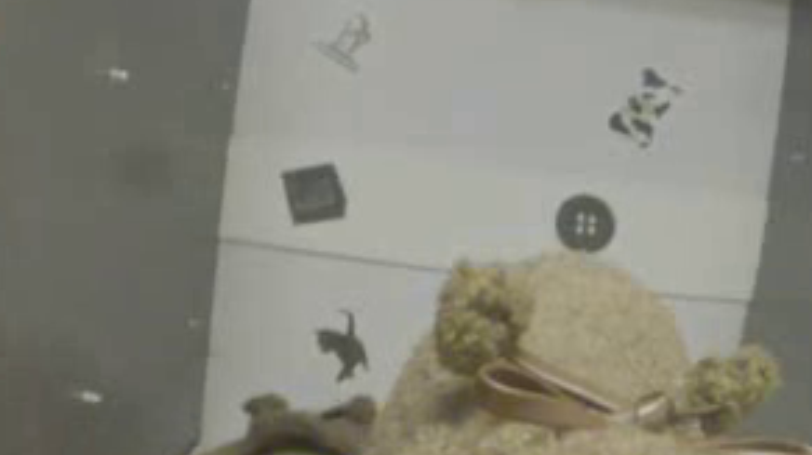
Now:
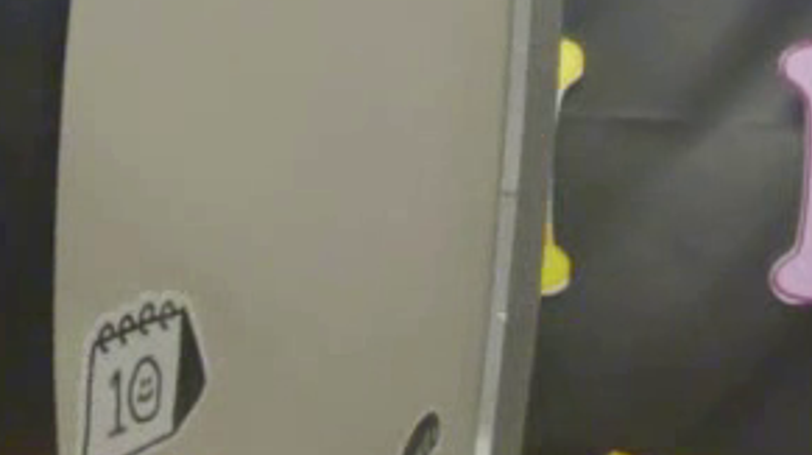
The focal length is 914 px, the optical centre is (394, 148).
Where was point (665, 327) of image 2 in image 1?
hidden
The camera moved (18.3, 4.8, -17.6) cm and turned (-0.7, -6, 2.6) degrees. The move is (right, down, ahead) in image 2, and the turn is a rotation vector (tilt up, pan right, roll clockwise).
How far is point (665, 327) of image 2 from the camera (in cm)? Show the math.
Same point in image 1: hidden, so can't triangulate
Depth by eye ~ 90.0 cm
